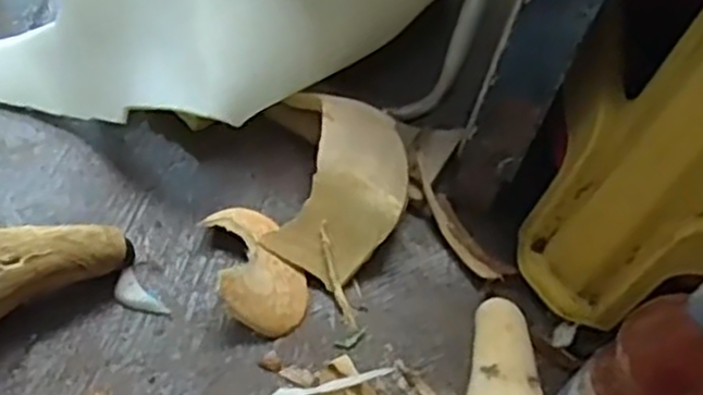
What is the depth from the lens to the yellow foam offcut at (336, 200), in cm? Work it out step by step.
Edge pixels: (330, 95), (330, 289)
True size across the line of sight ≈ 17.8 cm
Size in pixels = 289 - 95 = 194 px
Focal length ≈ 770 px
Depth = focal length * true size / size in pixels = 770 * 17.8 / 194 = 70.6 cm
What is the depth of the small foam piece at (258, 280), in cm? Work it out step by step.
Edge pixels: (219, 210), (285, 335)
True size across the line of sight ≈ 12.2 cm
Size in pixels = sqrt((285 - 219)^2 + (335 - 210)^2) = 141 px
Depth = focal length * true size / size in pixels = 770 * 12.2 / 141 = 66.6 cm
